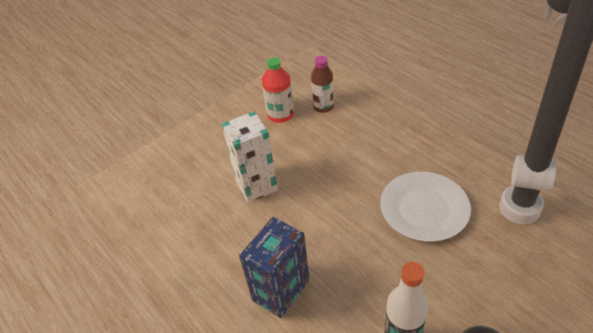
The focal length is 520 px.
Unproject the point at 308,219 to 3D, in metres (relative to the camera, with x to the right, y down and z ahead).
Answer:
(0.024, 0.108, 1.070)

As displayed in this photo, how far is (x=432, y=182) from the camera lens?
1095mm

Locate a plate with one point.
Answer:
(425,206)

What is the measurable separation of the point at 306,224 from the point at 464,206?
0.32 m

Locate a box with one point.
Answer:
(251, 156)

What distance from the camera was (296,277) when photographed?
0.91 meters

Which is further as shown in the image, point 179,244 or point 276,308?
point 179,244

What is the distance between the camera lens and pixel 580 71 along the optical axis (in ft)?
2.67

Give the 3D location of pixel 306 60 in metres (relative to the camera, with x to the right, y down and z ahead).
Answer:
(0.026, -0.292, 1.435)

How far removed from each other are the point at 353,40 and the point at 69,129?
148.1 centimetres

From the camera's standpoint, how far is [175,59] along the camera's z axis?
109.05 inches

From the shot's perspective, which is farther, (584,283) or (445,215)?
(445,215)

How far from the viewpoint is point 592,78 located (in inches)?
94.64

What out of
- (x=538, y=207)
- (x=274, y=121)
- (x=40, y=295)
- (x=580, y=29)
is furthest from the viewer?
(x=40, y=295)

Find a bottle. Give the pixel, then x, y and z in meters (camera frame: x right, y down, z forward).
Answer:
[322,86], at (0.061, -0.188, 1.223)

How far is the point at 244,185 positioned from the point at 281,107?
256 mm

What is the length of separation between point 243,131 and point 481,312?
1.767 feet

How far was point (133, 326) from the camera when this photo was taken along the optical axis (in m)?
1.75

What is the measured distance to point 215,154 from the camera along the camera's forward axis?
121.6cm

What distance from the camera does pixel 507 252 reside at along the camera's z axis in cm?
98.1
